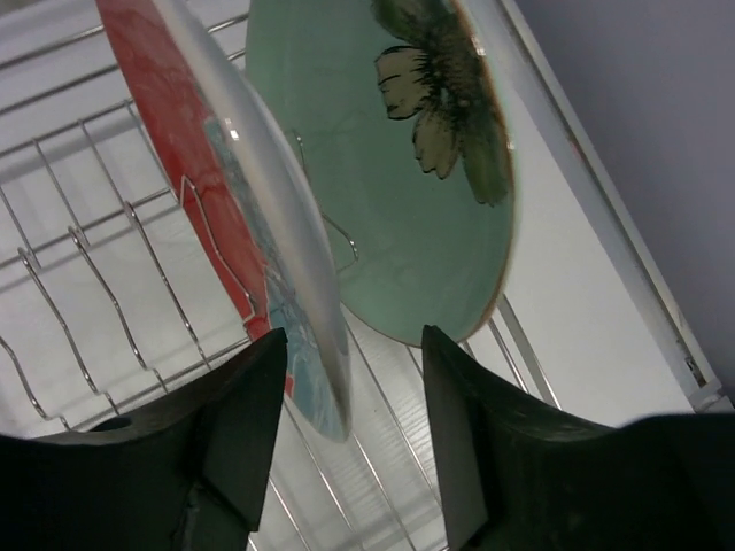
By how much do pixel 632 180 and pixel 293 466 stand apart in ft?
1.125

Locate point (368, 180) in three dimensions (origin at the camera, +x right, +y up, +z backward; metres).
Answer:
(-0.001, 0.048, -0.224)

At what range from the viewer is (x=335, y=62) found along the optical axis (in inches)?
8.12

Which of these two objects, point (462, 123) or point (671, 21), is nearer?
point (462, 123)

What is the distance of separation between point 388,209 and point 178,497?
0.172 meters

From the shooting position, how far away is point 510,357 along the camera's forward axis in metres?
0.341

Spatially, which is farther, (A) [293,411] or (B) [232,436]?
(A) [293,411]

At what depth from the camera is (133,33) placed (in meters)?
0.181

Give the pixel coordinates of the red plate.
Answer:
[190, 127]

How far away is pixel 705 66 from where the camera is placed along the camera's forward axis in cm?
27.6

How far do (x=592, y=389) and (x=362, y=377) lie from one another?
0.593 ft

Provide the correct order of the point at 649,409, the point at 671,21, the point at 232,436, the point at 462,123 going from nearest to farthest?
the point at 232,436, the point at 462,123, the point at 671,21, the point at 649,409

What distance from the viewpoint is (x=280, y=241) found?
0.339 feet

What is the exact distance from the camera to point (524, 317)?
1.136ft

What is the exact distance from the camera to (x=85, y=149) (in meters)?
0.303

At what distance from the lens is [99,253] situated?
11.89 inches

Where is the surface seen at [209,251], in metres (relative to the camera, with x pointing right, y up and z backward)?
(-0.104, 0.017, -0.294)

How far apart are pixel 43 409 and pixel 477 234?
29.7 cm

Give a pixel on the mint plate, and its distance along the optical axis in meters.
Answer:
[402, 195], 0.210 meters
